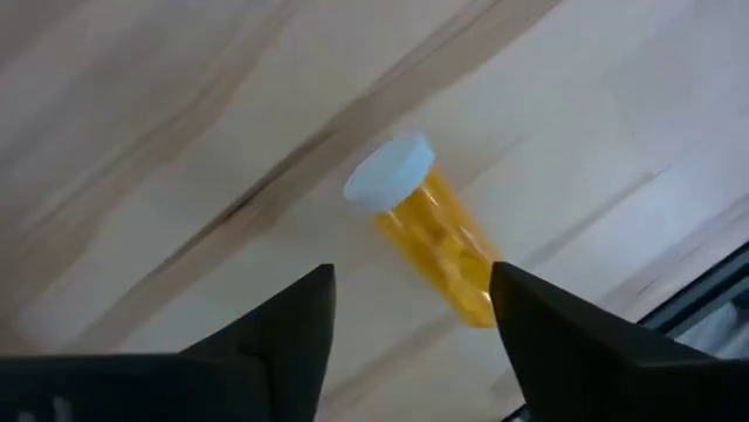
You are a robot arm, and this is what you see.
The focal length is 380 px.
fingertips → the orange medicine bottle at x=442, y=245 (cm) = 1.5
